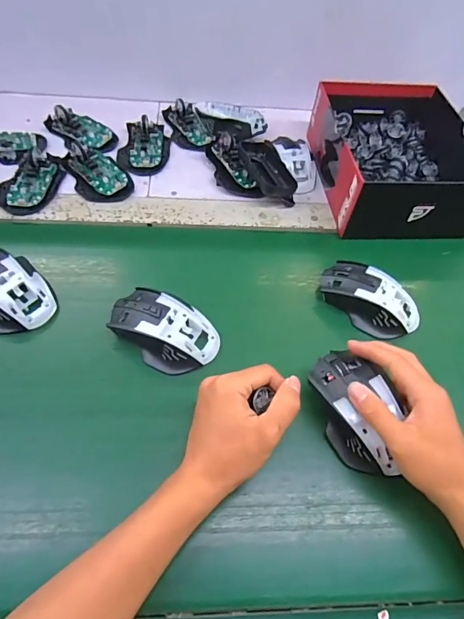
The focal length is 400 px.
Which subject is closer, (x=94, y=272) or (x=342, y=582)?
(x=342, y=582)

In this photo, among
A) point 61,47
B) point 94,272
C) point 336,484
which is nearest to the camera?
point 336,484

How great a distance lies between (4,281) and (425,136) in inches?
24.62

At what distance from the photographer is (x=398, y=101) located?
24.88 inches

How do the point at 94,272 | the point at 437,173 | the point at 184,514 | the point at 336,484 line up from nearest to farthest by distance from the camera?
the point at 184,514 → the point at 336,484 → the point at 94,272 → the point at 437,173

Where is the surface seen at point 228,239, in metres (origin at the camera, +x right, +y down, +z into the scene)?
(-0.005, -0.090, 0.520)

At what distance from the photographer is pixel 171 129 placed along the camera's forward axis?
0.64 metres

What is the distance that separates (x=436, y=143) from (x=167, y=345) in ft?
1.73

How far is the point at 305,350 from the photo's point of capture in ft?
1.66

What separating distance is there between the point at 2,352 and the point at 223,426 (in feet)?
0.82

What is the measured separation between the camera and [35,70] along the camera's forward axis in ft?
3.86

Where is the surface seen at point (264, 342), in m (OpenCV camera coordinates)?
(0.041, 0.042, 0.505)

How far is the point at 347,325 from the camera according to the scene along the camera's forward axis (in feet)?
1.51

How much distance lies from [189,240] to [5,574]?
1.223 feet

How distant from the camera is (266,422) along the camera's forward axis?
11.94 inches

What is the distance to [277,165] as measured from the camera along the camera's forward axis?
574 millimetres

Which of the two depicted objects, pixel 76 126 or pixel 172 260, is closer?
pixel 172 260

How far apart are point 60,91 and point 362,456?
1338mm

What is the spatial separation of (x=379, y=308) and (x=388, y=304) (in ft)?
0.04

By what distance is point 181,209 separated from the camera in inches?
21.27

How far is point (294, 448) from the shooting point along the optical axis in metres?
0.37

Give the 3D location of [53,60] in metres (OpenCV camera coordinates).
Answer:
(-0.532, -0.742, 1.202)
